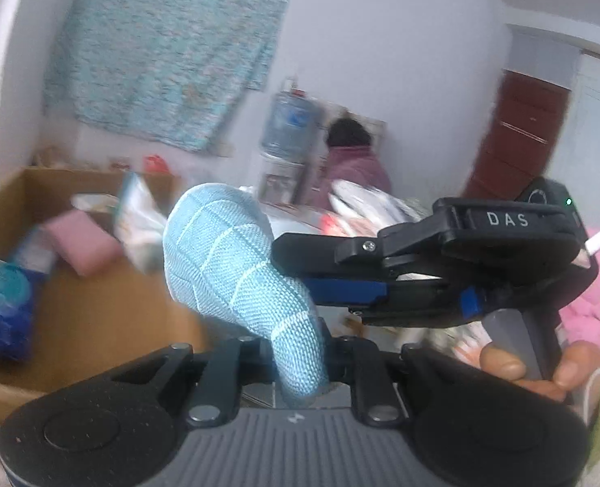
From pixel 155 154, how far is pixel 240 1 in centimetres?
108.6

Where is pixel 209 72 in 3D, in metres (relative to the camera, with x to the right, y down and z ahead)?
(-0.535, -1.021, 1.550)

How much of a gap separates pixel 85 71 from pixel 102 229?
5.131 ft

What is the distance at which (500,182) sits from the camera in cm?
246.0

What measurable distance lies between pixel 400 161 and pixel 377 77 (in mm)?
719

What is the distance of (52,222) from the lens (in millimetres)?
324

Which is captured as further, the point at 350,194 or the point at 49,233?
the point at 350,194

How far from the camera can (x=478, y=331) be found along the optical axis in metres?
0.424

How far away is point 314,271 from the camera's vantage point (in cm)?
12.0

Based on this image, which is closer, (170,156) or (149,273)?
(149,273)

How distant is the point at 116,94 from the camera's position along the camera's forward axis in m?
1.367

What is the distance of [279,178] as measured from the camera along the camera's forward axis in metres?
1.836

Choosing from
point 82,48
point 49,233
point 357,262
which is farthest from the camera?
point 82,48

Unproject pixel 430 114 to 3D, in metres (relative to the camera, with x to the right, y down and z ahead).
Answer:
(1.089, -1.087, 2.223)

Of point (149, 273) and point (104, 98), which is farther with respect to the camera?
point (104, 98)

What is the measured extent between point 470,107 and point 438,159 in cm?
65.4

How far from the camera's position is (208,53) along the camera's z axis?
1486mm

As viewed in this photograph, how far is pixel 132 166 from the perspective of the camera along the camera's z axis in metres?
1.632

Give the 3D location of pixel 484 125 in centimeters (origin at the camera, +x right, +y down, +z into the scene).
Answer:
(187.3, -122.2, 251.8)

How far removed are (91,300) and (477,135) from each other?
3.255 m

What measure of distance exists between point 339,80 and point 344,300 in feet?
6.701

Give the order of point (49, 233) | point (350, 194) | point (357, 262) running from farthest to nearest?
point (350, 194), point (49, 233), point (357, 262)

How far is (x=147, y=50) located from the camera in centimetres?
132.2
